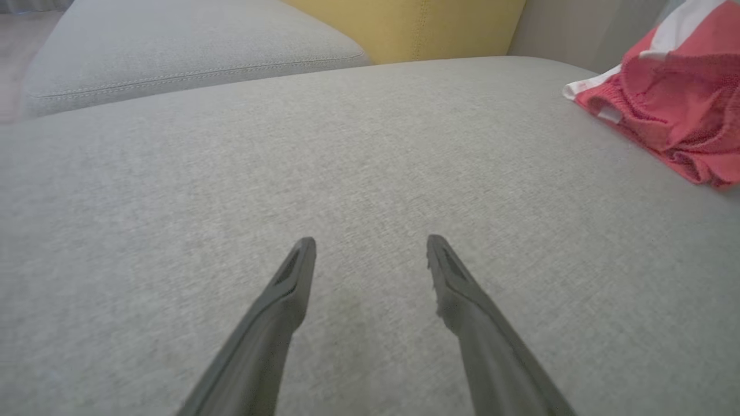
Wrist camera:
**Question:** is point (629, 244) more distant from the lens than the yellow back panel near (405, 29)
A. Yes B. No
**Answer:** B

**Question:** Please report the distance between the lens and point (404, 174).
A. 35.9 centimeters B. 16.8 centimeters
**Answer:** B

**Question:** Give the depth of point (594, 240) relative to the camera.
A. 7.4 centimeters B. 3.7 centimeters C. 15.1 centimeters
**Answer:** C

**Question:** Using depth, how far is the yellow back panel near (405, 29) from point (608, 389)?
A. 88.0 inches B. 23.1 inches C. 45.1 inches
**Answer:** B

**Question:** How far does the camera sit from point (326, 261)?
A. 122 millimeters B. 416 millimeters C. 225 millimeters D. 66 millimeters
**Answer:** A

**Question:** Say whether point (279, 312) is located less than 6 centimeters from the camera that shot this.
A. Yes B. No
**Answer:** B

